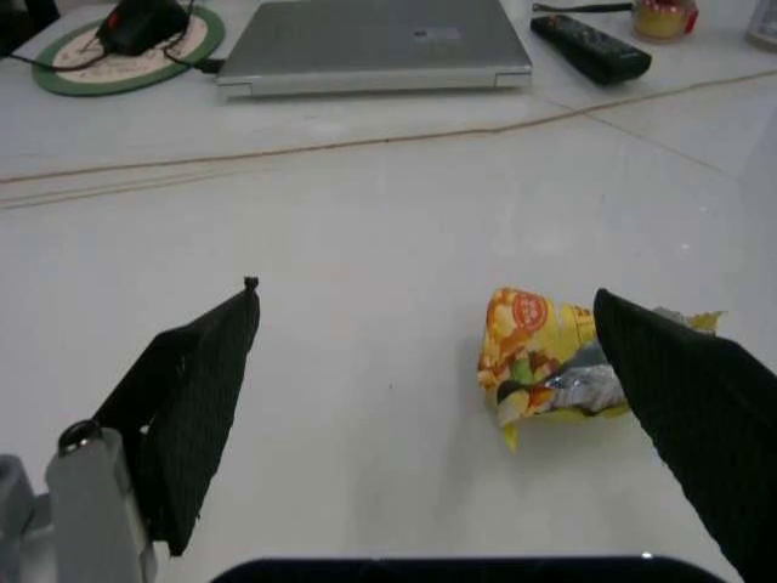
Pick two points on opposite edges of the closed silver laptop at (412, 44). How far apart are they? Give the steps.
Real span ≈ 31.0 cm
Edges: (231, 51), (520, 40)
Apparent span = √((520 - 231)² + (51 - 40)²) = 289 px
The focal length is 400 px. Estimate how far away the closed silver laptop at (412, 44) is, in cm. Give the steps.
Depth = focal length · real span / apparent span = 400 · 31.0 / 289 = 42.9 cm
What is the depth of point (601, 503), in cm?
17.9
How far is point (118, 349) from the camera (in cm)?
23.5
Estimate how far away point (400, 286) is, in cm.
25.6
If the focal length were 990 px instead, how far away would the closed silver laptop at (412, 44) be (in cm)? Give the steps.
Depth = focal length · real span / apparent span = 990 · 31.0 / 289 = 106.2 cm
